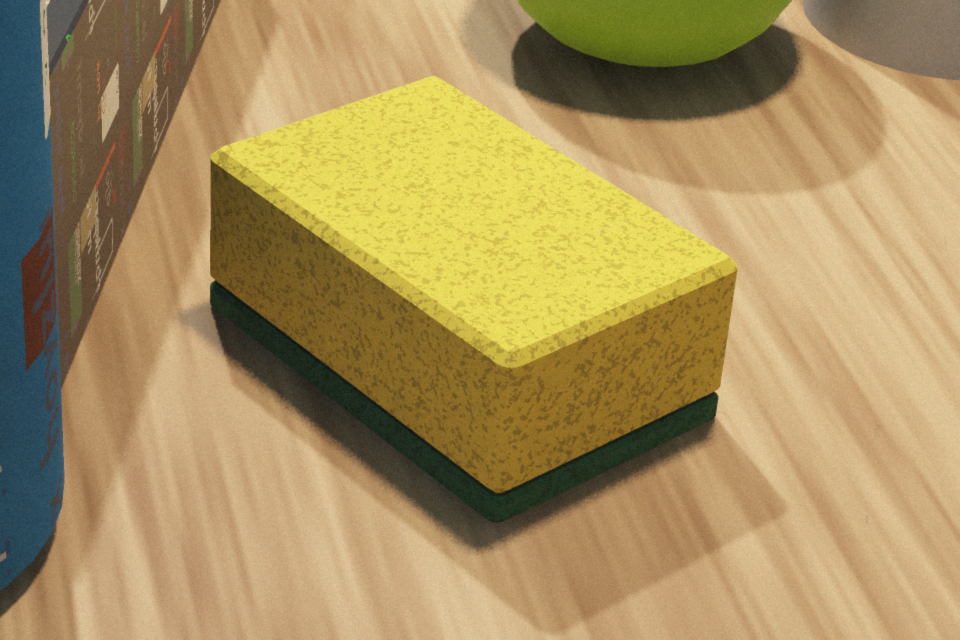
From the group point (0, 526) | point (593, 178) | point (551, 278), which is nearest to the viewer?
point (0, 526)

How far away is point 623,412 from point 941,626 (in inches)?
2.76

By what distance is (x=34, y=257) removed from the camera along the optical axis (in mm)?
381

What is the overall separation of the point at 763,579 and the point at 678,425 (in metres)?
0.043

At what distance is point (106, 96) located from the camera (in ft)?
1.556

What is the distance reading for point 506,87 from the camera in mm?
577

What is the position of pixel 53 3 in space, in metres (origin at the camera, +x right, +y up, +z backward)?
(-0.080, 0.059, -0.445)

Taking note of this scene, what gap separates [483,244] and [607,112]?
133mm

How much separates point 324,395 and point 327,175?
1.69 inches

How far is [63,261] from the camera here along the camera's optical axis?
45.0cm

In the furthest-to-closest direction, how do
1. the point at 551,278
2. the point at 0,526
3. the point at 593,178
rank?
the point at 593,178, the point at 551,278, the point at 0,526

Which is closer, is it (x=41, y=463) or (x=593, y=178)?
(x=41, y=463)

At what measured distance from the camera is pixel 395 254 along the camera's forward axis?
44.0 centimetres

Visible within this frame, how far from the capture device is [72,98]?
44.3 centimetres

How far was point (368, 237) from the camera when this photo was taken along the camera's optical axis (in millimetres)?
444

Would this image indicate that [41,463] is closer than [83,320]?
Yes

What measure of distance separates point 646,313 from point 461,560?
2.21 inches

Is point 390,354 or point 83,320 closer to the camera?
point 390,354

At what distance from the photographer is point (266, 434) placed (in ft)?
1.487

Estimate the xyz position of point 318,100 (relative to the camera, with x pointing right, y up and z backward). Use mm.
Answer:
(-38, 52, -565)

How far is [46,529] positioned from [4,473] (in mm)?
24

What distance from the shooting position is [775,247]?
0.523 metres

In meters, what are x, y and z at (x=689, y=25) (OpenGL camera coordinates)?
(0.049, 0.069, -0.556)
